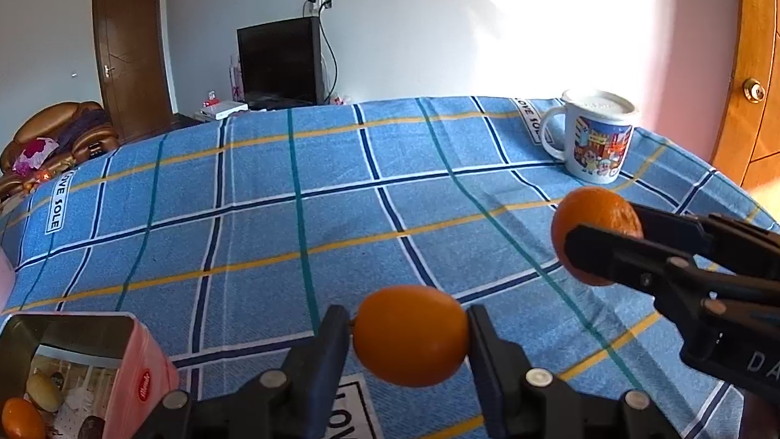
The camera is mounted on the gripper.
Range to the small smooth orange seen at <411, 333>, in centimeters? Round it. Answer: about 10 cm
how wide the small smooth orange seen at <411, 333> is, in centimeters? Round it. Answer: about 4 cm
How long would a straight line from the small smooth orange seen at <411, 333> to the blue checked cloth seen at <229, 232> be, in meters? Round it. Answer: about 0.23 m
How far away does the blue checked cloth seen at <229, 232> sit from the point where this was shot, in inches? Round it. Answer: about 10 in
